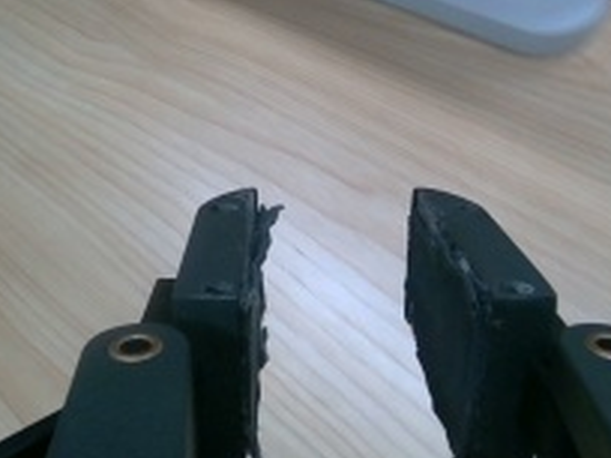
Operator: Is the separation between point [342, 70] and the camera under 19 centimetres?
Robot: no
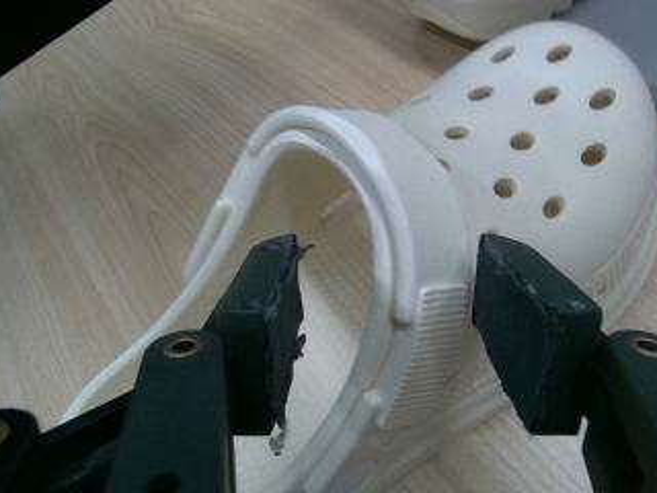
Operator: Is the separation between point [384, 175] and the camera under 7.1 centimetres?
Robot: no
